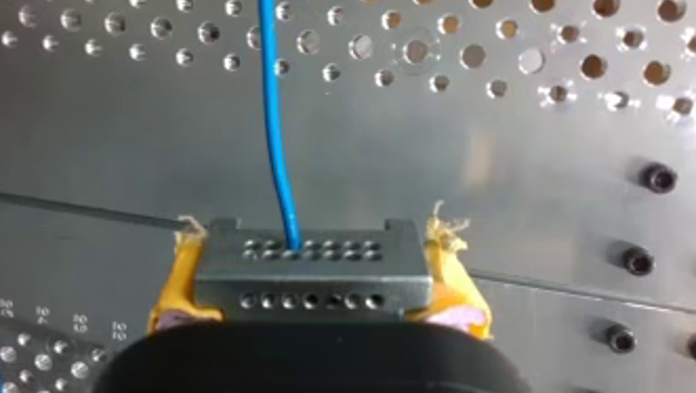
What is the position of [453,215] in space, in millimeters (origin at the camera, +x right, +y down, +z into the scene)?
(40, 7, 243)

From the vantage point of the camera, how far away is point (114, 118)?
26.1cm

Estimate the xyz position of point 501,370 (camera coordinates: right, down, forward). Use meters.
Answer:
(0.020, 0.023, 0.084)

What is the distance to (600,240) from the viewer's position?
0.235m

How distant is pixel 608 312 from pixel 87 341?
22.6cm

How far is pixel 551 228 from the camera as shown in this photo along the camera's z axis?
0.237 meters

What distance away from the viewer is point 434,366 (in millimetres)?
80

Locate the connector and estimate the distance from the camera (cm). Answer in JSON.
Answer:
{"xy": [308, 270], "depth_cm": 11.8}

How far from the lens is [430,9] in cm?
22.8

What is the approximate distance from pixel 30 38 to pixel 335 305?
8.31 inches

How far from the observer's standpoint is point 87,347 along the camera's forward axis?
290 mm

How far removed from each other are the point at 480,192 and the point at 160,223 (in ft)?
0.440

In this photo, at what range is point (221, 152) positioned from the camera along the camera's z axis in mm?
255

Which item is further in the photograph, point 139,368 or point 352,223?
point 352,223

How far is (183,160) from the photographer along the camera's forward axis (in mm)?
259

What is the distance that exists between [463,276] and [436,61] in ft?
0.397

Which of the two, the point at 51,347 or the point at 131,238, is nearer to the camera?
the point at 131,238

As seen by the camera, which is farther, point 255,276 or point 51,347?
point 51,347
